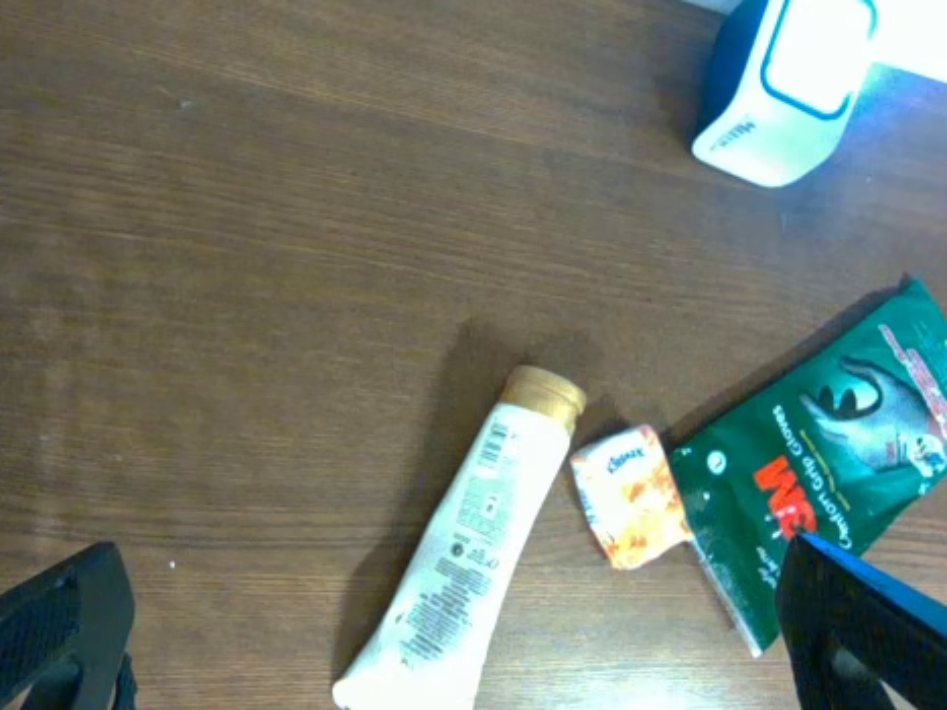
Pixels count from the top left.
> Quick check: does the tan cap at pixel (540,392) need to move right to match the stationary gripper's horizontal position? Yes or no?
No.
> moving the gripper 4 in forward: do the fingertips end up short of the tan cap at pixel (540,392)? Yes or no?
Yes.
